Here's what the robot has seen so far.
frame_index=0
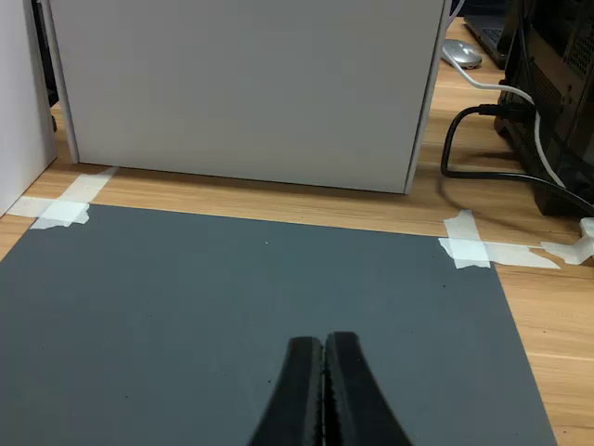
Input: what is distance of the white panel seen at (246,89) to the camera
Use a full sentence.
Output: In camera coordinates, the white panel seen at (246,89) has a depth of 52.9 cm.
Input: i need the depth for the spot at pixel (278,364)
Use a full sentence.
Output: From where the picture was taken, the spot at pixel (278,364) is about 38.1 cm away.
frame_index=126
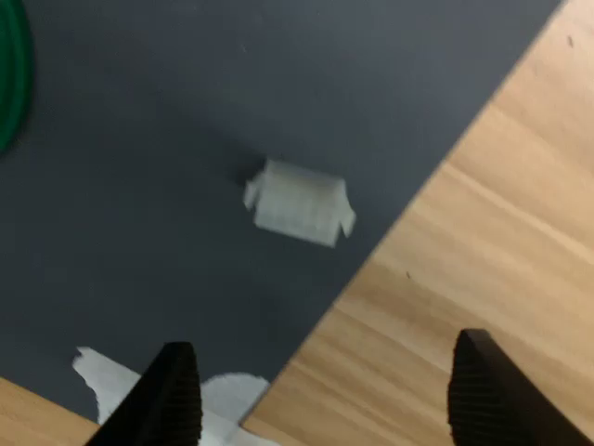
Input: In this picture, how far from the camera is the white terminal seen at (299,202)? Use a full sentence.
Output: The distance between the lens and the white terminal seen at (299,202) is 16.3 cm.
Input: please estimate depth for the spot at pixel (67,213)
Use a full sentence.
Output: The distance between the lens and the spot at pixel (67,213) is 18.6 cm.
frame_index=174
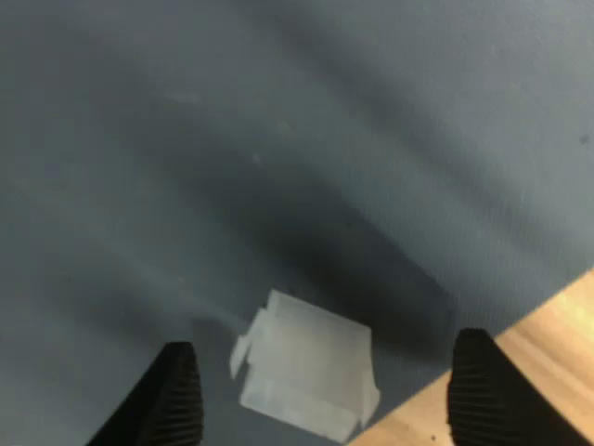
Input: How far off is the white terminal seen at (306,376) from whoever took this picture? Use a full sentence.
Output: In camera coordinates, the white terminal seen at (306,376) has a depth of 11.9 cm.
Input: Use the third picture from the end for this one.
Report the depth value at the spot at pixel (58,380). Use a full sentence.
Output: In camera coordinates, the spot at pixel (58,380) has a depth of 35.9 cm.
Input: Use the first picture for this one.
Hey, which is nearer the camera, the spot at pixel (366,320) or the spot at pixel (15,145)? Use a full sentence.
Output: Of the spot at pixel (366,320) and the spot at pixel (15,145), the shallower in depth is the spot at pixel (366,320).
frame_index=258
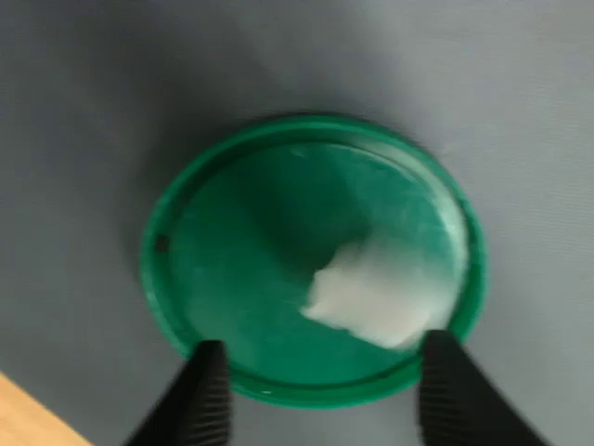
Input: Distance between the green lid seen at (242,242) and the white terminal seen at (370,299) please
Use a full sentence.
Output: The distance of the green lid seen at (242,242) from the white terminal seen at (370,299) is about 3.8 cm.
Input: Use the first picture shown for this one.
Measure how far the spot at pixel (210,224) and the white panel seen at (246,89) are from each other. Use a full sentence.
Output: The white panel seen at (246,89) lies at a distance from the spot at pixel (210,224) of about 13.1 cm.
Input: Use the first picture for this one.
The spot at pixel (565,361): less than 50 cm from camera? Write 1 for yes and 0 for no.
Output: 1
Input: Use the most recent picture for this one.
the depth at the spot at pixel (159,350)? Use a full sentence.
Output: The distance from the camera to the spot at pixel (159,350) is 17.0 cm.
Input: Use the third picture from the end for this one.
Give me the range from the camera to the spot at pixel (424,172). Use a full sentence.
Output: In camera coordinates, the spot at pixel (424,172) has a depth of 17.6 cm.
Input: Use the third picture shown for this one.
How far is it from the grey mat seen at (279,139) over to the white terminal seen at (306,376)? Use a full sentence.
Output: A straight line from the grey mat seen at (279,139) to the white terminal seen at (306,376) would be 5.0 cm long.
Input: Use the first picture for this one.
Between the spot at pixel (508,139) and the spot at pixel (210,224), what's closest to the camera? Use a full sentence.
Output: Of the two, the spot at pixel (508,139) and the spot at pixel (210,224), the one nearest the camera is the spot at pixel (210,224).
